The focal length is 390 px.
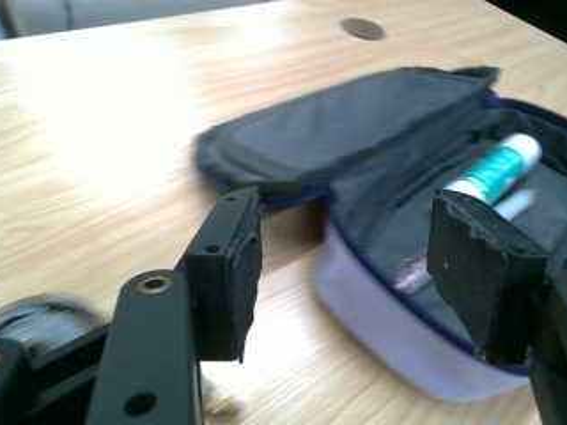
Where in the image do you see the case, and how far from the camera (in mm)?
[394,314], 150 mm

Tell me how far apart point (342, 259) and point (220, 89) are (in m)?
0.188

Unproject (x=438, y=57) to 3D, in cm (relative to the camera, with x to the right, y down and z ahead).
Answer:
(15.9, -15.9, 38.2)

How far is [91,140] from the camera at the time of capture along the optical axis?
24.3 centimetres

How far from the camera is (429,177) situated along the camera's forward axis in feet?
0.792

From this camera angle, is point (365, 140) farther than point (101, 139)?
No

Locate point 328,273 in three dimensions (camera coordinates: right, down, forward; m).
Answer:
(0.021, 0.028, 0.176)

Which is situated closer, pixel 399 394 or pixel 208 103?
pixel 399 394

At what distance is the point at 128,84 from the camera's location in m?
0.286

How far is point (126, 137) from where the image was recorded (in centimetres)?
24.9

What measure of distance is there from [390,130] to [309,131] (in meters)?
0.047

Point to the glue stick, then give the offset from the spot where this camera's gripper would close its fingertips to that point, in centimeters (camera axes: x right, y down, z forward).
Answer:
(498, 169), offset (11.6, -2.9, 11.7)

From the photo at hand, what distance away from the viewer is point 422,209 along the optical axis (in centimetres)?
22.9

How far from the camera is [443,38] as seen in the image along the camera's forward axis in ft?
1.361

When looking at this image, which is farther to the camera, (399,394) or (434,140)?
(434,140)

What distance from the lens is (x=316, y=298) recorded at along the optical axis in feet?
0.628

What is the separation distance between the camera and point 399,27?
1.366 ft

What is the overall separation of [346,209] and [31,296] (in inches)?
5.97

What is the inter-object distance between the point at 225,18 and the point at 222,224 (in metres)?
0.343
